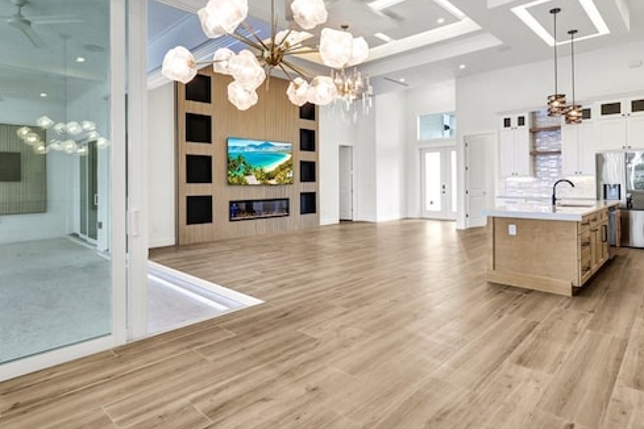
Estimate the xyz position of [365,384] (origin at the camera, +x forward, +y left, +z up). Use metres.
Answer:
(2.30, -0.26, -1.00)

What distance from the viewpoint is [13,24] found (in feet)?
7.78

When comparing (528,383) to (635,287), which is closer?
(528,383)

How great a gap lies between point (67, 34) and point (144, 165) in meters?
1.05

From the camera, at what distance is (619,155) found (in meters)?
6.42

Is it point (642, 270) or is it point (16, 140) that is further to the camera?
point (642, 270)

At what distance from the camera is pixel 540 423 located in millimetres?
1935

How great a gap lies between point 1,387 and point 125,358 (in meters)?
0.66

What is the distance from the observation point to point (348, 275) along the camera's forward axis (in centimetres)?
485

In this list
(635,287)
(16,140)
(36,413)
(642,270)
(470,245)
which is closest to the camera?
(36,413)

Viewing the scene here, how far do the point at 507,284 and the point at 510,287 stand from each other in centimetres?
7

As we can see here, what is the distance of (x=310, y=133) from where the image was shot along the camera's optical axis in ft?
33.4

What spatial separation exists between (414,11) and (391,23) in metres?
0.40

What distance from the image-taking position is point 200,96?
7744mm

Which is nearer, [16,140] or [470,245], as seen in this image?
[16,140]

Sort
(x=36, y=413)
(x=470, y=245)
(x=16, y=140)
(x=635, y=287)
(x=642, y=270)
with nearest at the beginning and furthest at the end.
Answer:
(x=36, y=413)
(x=16, y=140)
(x=635, y=287)
(x=642, y=270)
(x=470, y=245)

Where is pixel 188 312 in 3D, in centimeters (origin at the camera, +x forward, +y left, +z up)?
(399, 138, -100)

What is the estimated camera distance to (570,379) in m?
2.32

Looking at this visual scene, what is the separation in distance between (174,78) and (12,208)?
1356mm

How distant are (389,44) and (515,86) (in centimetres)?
287

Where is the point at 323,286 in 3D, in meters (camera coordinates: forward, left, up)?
(4.38, -0.02, -0.81)

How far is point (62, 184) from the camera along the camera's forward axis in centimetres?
266

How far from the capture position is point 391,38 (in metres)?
7.25
